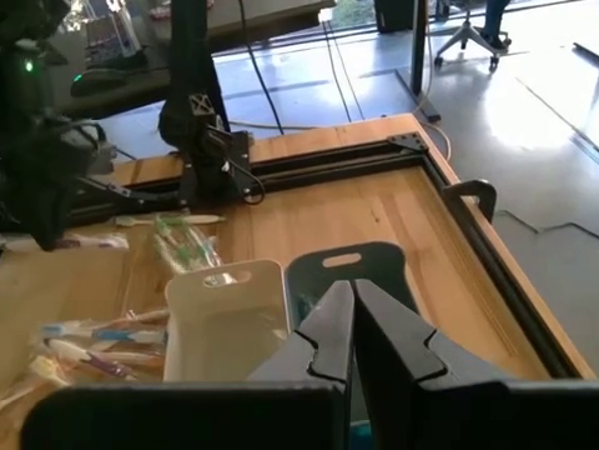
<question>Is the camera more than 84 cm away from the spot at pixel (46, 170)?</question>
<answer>No</answer>
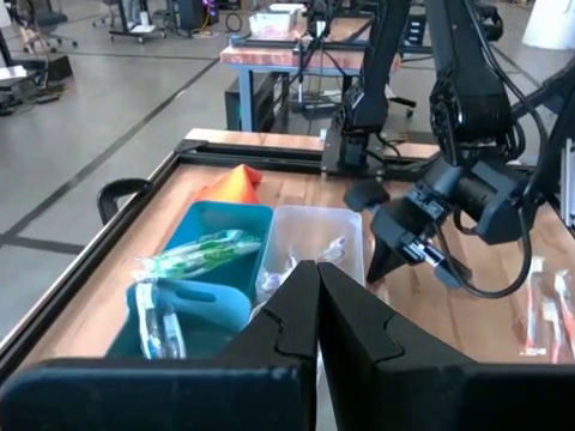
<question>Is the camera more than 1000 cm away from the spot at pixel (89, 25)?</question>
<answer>No</answer>
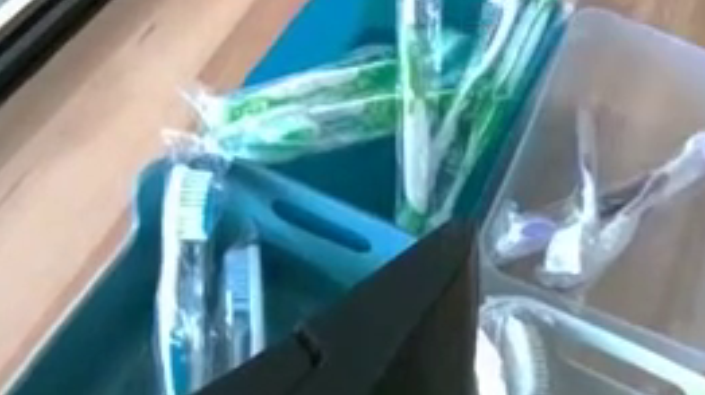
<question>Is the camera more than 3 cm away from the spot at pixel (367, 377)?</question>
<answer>Yes</answer>
